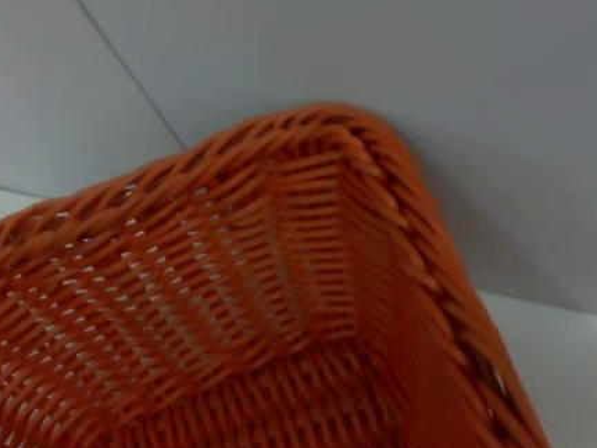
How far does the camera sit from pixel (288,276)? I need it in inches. 12.8 inches
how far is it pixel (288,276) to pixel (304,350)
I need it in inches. 1.7 inches
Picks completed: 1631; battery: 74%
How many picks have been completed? 1631 picks
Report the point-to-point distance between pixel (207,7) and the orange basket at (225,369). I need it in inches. 6.6 inches
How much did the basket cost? I can't tell from the photo.
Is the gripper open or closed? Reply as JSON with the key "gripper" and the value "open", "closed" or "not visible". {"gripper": "not visible"}
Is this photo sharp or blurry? It is somewhat blurry, with soft edges and little fine detail.
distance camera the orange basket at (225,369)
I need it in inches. 14.0 inches
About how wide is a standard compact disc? A standard compact disc is 12 centimetres across.
